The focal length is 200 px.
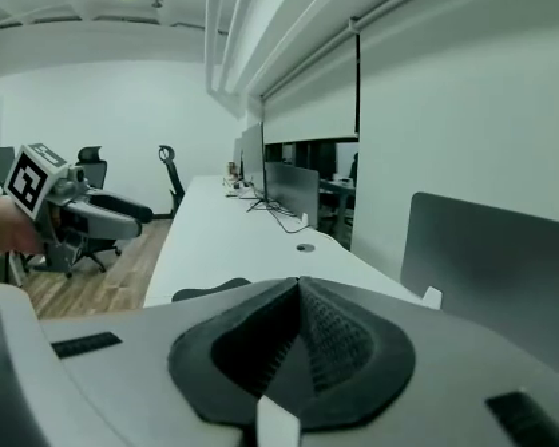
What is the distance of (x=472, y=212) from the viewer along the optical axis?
265 millimetres

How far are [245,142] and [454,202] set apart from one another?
4.171ft

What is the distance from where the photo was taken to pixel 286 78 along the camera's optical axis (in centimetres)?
149.7

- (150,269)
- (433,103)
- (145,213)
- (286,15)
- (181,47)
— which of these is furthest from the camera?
(181,47)

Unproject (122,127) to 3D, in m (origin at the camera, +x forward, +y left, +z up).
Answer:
(2.469, 2.456, 1.319)

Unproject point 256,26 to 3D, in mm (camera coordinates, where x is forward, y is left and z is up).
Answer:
(1247, 255, 1698)

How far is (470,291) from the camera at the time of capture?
0.290 m

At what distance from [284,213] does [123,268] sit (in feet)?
6.116

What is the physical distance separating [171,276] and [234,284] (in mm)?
191

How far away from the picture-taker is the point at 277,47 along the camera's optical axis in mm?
1163

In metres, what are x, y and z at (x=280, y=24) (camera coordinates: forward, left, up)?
(0.980, 0.029, 1.358)

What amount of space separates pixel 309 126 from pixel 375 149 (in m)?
0.678

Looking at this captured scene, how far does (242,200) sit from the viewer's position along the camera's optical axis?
1.383 metres

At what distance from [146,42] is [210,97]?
59.77 inches

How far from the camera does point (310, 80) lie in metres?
1.198

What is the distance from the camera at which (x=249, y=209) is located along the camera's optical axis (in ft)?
3.805

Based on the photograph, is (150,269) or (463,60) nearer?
(463,60)

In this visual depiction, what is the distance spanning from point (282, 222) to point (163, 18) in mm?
3910

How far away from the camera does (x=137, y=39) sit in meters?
2.091

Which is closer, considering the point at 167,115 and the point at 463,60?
the point at 463,60

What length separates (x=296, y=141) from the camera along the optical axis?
1.583 m

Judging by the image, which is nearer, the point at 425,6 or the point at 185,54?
the point at 425,6

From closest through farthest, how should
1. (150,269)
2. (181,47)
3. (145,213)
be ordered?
1. (145,213)
2. (150,269)
3. (181,47)
